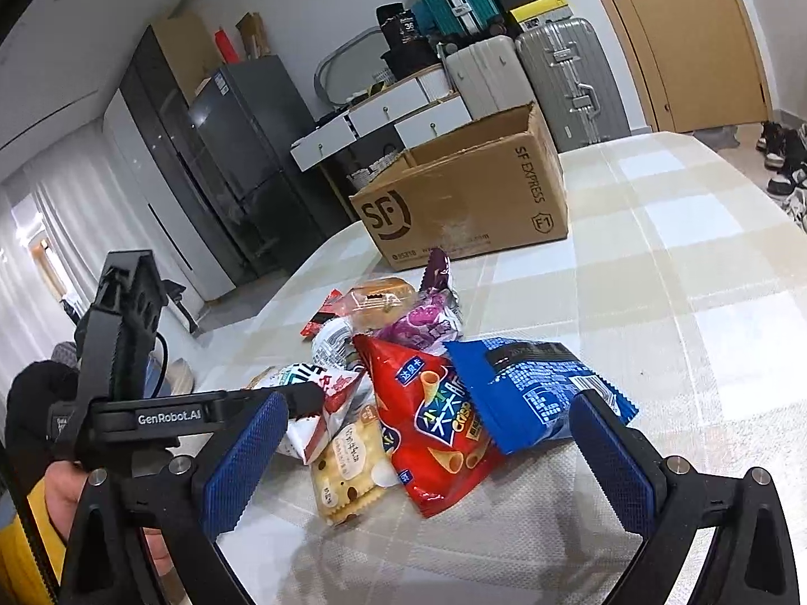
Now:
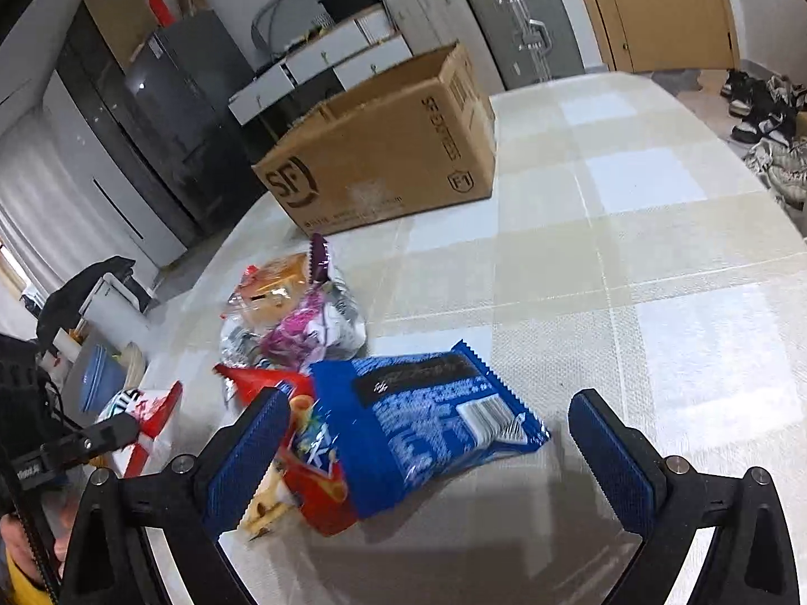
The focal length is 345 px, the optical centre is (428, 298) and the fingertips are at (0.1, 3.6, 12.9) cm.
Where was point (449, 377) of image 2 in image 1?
[559, 358]
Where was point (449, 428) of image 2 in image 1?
[568, 390]
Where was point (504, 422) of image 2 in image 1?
[604, 393]
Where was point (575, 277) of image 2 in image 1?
[644, 294]
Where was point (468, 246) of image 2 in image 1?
[550, 276]
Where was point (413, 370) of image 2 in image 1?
[533, 349]
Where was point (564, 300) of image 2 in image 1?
[637, 312]
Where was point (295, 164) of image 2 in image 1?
[393, 197]
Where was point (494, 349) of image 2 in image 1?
[583, 350]
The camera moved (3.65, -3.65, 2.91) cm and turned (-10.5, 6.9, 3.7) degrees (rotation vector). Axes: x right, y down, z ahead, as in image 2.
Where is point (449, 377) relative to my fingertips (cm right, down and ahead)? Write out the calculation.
Same point in image 1: (559, 358)
Lens distortion: small
With the camera's turn undone = (559, 358) rotated by (10.5, -6.9, -3.7) degrees = (513, 286)
Shift in y = 286 - 377 = -91 px
Pixels from centre = 286 - 298 = -12 px
Depth = (focal length · move down - pixels from centre · move ahead) / shift = (345 · (-3.65) - (-12) · 2.91) / (-91) = (-1259.25 - (-34.92)) / (-91) = -1224.33 / (-91) = 13.5 cm
Right of the camera = (x - centre x) · depth / focal length = (449 - 428) · 13.5 / 345 = 0.8 cm
Down from the camera = (y - centre y) · depth / focal length = (377 - 298) · 13.5 / 345 = 3.1 cm
Offset = (right, down, depth) - fingertips = (0.8, 3.1, 13.5) - (0.1, 3.6, 12.9) = (0.7, -0.5, 0.6) cm
Between the fingers? maybe
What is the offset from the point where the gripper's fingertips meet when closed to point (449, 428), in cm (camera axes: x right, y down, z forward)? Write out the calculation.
Same point in image 1: (568, 390)
Lens distortion: small
With the camera's turn undone = (568, 390) rotated by (10.5, -6.9, -3.7) degrees = (522, 315)
Shift in y = 315 - 428 = -113 px
Pixels from centre = 315 - 298 = 17 px
Depth = (focal length · move down - pixels from centre · move ahead) / shift = (345 · (-3.65) - 17 · 2.91) / (-113) = (-1259.25 - 49.47) / (-113) = -1308.72 / (-113) = 11.6 cm
Right of the camera ≈ 0.8 cm
Down from the camera ≈ 4.6 cm
Offset = (right, down, depth) - fingertips = (0.8, 4.6, 11.6) - (0.1, 3.6, 12.9) = (0.7, 1.0, -1.3) cm
Between the fingers? yes
